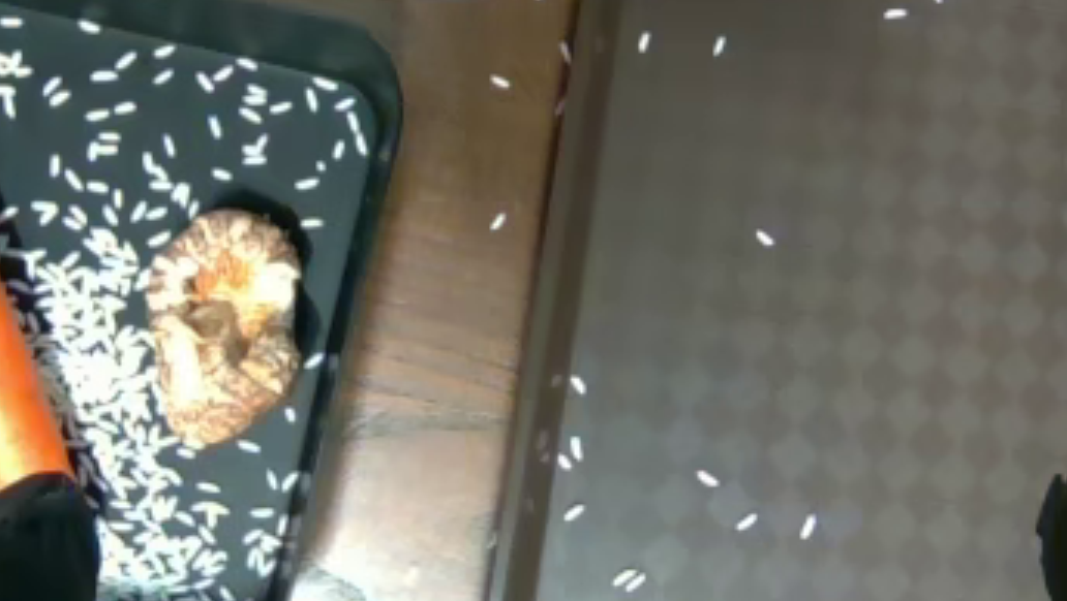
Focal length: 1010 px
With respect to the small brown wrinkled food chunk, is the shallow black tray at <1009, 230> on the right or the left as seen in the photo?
right
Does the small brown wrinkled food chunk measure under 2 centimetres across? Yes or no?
No.
